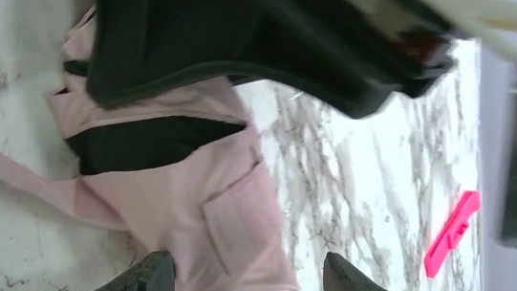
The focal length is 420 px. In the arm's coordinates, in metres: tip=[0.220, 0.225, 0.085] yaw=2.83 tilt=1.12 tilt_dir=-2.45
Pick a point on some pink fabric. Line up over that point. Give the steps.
Pink fabric: pixel (196, 206)
Spot straight below the gripper: (228, 258)
Offset right in the image ≈ -0.012 m
Offset up in the image ≈ 0.019 m
Image right, in the arm's axes = (cos(yaw), sin(yaw)) = (cos(2.83), sin(2.83)) = (-0.952, 0.307)
Image up, in the arm's axes = (-sin(yaw), cos(yaw)) = (-0.307, -0.952)
Move = offset right × image right + offset up × image up = -0.012 × (-0.952, 0.307) + 0.019 × (-0.307, -0.952) = (0.006, -0.022) m
Goal = tip + move = (0.220, 0.225) + (0.006, -0.022) = (0.226, 0.203) m
Length of the move = √(0.006² + (-0.022)²) = 0.023 m
Already lined up (within 0.02 m)? 0.023 ≥ 0.02, so no
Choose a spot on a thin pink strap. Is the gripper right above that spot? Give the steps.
Thin pink strap: pixel (67, 193)
Spot straight below the gripper: (228, 258)
Offset right in the image ≈ -0.034 m
Offset up in the image ≈ 0.025 m
Image right, in the arm's axes = (cos(yaw), sin(yaw)) = (cos(2.83), sin(2.83)) = (-0.952, 0.307)
Image up, in the arm's axes = (-sin(yaw), cos(yaw)) = (-0.307, -0.952)
Move = offset right × image right + offset up × image up = -0.034 × (-0.952, 0.307) + 0.025 × (-0.307, -0.952) = (0.025, -0.034) m
Goal = tip + move = (0.220, 0.225) + (0.025, -0.034) = (0.245, 0.191) m
Length of the move = √(0.025² + (-0.034)²) = 0.042 m
Lined up (within 0.02 m)? 0.042 ≥ 0.02, so no
